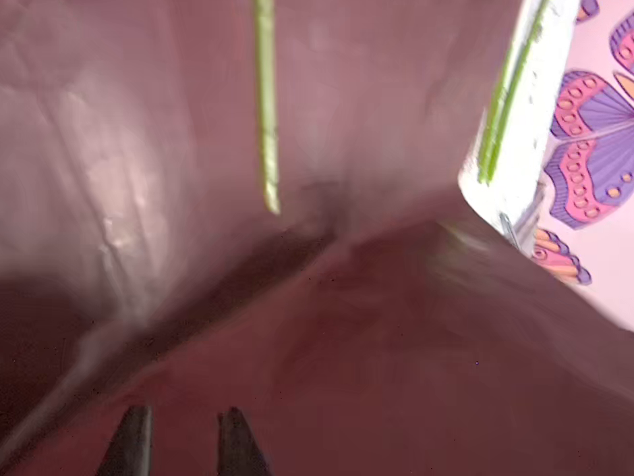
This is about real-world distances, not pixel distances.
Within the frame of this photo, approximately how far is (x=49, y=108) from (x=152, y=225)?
4.1 cm

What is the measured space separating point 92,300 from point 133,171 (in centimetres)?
3.1

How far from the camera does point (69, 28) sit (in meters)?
0.075

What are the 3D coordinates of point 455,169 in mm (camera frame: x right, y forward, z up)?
(85, 337, 45)

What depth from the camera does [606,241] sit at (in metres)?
0.698

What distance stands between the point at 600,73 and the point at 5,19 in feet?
2.278

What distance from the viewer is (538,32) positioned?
1.429ft

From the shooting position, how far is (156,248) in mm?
115

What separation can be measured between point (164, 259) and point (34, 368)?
0.133 ft

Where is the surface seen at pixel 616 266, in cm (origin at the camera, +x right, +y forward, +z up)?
(34.9, 70.5, -2.4)

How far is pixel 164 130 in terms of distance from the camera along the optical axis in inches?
4.13

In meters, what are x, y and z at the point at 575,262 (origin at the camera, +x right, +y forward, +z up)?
(0.317, 0.725, -0.022)

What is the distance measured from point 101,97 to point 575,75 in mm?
673

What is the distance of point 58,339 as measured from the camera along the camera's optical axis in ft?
0.315

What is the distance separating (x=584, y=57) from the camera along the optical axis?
63.2cm

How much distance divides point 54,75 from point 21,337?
0.173ft

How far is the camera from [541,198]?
28.05 inches

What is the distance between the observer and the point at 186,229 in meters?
0.123
